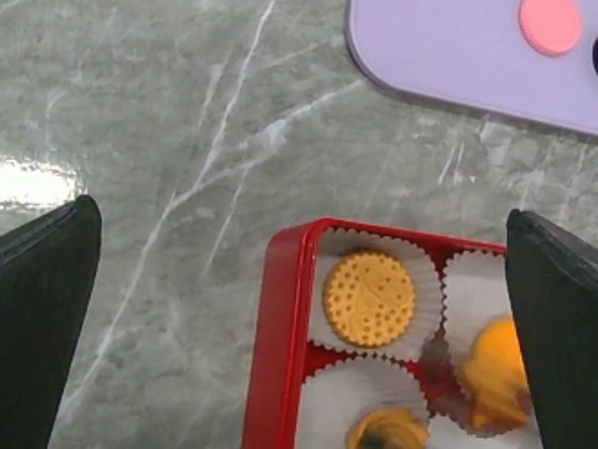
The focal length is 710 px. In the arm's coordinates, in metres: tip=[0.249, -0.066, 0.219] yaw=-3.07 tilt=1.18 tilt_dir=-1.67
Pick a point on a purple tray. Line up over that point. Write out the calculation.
Purple tray: at (449, 6)
Where the gripper would land: (147, 278)
Error right in the image: about 0.165 m
Error up in the image: about 0.167 m
Image right, in the arm's axes = (cos(yaw), sin(yaw)) = (cos(-3.07), sin(-3.07)) = (-0.997, -0.072)
Image up, in the arm's axes = (-sin(yaw), cos(yaw)) = (0.072, -0.997)
Move = error right * image right + error up * image up = 0.165 * (-0.997, -0.072) + 0.167 * (0.072, -0.997) = (-0.152, -0.178) m
Target = tip + move = (0.249, -0.066) + (-0.152, -0.178) = (0.097, -0.244) m
Length of the move = sqrt((-0.152)^2 + (-0.178)^2) = 0.234 m
Lined up before the move (within 0.02 m)? 0.234 >= 0.02, so no
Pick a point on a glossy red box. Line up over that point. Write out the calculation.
Glossy red box: at (260, 426)
Where the gripper would land: (147, 278)
Error right in the image: about 0.049 m
Error up in the image: about -0.065 m
Image right, in the arm's axes = (cos(yaw), sin(yaw)) = (cos(-3.07), sin(-3.07)) = (-0.997, -0.072)
Image up, in the arm's axes = (-sin(yaw), cos(yaw)) = (0.072, -0.997)
Move = error right * image right + error up * image up = 0.049 * (-0.997, -0.072) + (-0.065) * (0.072, -0.997) = (-0.054, 0.061) m
Target = tip + move = (0.249, -0.066) + (-0.054, 0.061) = (0.195, -0.005) m
Length of the move = sqrt((-0.054)^2 + 0.061^2) = 0.081 m
Lined up before the move (within 0.02 m)? 0.081 >= 0.02, so no
